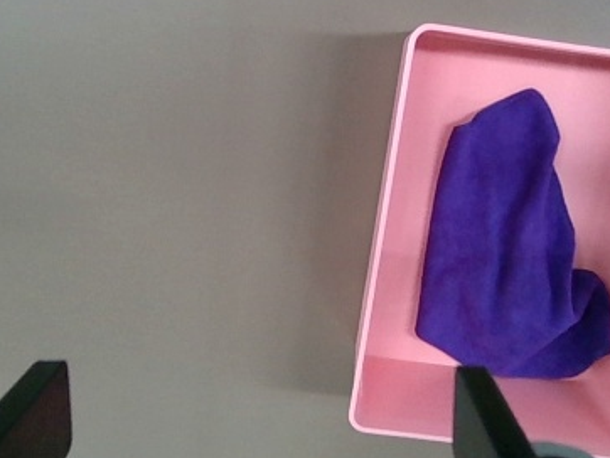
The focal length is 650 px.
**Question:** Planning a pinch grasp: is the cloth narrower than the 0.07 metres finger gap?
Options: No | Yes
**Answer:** No

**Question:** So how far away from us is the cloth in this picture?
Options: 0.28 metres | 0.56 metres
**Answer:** 0.56 metres

